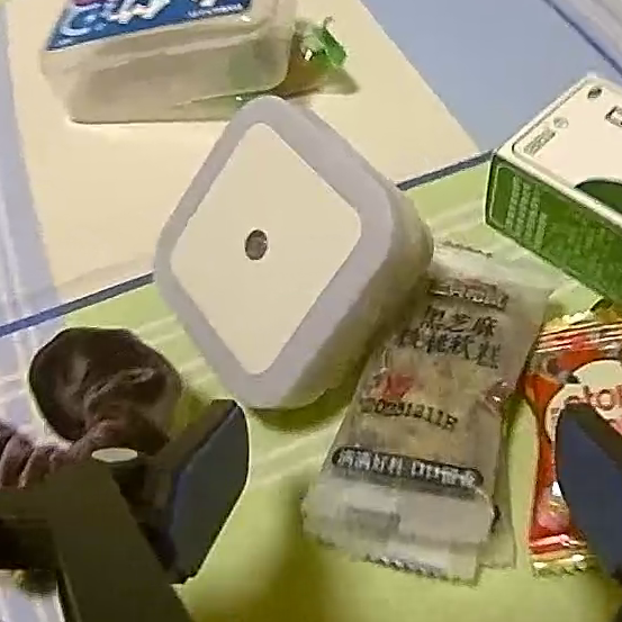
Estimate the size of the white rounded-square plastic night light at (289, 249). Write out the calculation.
Physical size ≈ 6.6 cm
Edges: (201, 356), (365, 158)
Size in pixels = √((365 − 201)² + (356 − 158)²) = 257 px
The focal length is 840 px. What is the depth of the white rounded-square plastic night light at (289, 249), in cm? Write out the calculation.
Depth = focal length × physical size ÷ size in pixels = 840 × 6.6 ÷ 257 = 21.6 cm
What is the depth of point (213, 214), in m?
0.22
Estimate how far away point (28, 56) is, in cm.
31.0
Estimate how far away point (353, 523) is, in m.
0.18
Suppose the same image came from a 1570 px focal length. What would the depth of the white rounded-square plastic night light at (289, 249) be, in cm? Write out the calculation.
Depth = focal length × physical size ÷ size in pixels = 1570 × 6.6 ÷ 257 = 40.3 cm
